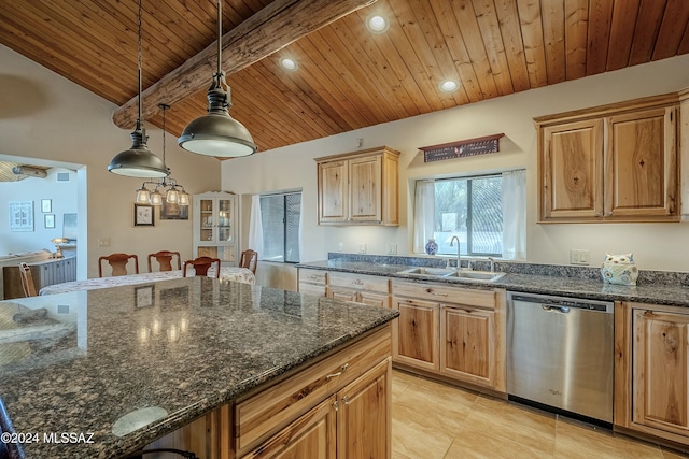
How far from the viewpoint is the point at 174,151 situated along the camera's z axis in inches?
205

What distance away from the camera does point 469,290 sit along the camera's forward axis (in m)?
2.53

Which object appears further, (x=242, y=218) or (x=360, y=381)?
(x=242, y=218)

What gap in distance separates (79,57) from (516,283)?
5397 mm

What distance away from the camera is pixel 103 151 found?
446 centimetres

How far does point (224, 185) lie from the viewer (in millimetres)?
5824

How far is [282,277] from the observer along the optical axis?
500 cm

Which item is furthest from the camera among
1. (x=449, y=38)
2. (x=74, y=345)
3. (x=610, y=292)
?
(x=449, y=38)

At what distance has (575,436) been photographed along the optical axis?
2.03 m

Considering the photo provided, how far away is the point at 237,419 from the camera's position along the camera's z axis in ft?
2.83

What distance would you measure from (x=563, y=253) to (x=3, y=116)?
6320mm

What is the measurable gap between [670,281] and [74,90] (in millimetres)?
6840

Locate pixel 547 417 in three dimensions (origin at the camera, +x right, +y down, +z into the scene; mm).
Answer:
(1490, 1383, 2238)

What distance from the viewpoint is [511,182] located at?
119 inches

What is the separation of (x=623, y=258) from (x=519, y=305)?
0.85 meters

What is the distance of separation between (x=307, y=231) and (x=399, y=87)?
2.35m

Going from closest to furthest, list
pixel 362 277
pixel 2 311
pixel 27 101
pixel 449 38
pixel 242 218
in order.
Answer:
pixel 2 311, pixel 449 38, pixel 362 277, pixel 27 101, pixel 242 218

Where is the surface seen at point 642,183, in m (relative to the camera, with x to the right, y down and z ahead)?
(2.10, -0.33, 2.15)

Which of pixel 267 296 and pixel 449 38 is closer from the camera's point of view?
pixel 267 296

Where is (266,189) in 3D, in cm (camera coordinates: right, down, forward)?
(-130, -66, 506)

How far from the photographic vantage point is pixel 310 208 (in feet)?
14.6

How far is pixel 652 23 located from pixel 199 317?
135 inches

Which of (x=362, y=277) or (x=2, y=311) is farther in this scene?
(x=362, y=277)
